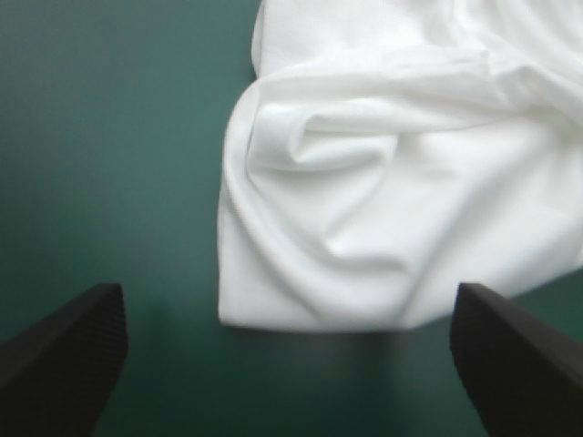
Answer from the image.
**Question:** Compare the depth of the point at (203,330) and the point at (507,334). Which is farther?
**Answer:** the point at (203,330)

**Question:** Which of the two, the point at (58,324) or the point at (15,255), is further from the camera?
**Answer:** the point at (15,255)

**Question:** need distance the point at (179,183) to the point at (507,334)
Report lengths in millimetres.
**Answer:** 121 mm

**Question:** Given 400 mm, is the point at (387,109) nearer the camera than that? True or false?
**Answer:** true

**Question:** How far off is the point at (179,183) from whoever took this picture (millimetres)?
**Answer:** 172 mm

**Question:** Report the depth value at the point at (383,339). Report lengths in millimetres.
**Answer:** 161 mm

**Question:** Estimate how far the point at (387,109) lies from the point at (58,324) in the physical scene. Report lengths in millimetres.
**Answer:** 129 mm

